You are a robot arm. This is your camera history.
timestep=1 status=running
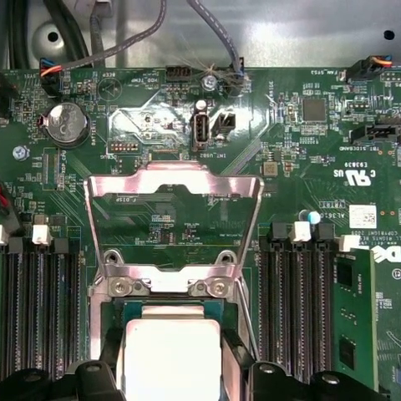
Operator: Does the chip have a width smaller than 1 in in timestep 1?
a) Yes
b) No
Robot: a
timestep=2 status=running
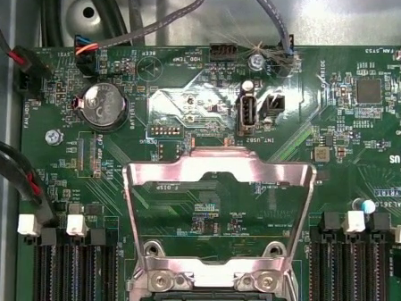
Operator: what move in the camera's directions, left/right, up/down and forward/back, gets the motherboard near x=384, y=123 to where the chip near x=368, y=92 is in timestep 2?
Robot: left: 0.3 in, up: 0.6 in, forward: 0.0 in
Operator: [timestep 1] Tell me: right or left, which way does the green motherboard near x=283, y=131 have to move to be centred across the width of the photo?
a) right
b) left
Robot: b
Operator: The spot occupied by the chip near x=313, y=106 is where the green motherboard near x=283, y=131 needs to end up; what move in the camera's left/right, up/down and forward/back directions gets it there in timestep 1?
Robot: right: 0.6 in, up: 0.5 in, forward: 0.0 in
